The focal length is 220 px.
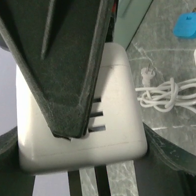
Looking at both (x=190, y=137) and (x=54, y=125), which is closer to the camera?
(x=54, y=125)

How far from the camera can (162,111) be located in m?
0.461

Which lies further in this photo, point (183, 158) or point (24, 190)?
point (24, 190)

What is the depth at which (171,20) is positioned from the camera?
1.783ft

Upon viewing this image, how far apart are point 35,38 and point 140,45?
56.7 centimetres

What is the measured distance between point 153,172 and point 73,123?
0.040 m

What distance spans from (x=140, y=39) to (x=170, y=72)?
0.572 feet

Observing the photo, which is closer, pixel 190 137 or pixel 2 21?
pixel 2 21

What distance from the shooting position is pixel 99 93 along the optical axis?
100mm

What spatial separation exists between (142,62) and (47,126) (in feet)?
1.737

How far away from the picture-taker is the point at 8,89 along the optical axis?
658 millimetres

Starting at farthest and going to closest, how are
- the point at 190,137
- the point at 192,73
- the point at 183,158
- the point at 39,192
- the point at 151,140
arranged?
1. the point at 39,192
2. the point at 192,73
3. the point at 190,137
4. the point at 151,140
5. the point at 183,158

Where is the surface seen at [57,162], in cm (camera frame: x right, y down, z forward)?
(-1.7, 2.8, 9.3)

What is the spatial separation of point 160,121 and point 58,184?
41.0cm

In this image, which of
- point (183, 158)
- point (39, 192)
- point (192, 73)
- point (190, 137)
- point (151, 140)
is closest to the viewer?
point (183, 158)

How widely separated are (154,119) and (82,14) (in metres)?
0.444

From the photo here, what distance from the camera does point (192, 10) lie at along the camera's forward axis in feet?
1.627

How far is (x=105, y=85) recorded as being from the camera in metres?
0.101

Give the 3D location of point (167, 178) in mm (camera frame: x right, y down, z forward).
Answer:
(24, 28, 75)

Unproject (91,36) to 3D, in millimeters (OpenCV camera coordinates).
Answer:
(-3, -25, 89)

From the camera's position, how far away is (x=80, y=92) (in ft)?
0.281

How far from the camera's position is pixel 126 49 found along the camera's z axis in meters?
0.667

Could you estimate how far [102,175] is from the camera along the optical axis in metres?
0.118
